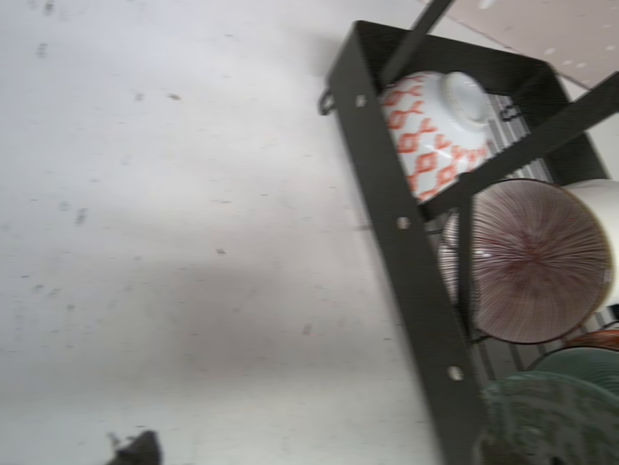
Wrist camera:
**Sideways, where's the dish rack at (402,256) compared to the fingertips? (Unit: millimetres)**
right 60 millimetres

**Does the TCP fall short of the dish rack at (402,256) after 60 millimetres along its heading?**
yep

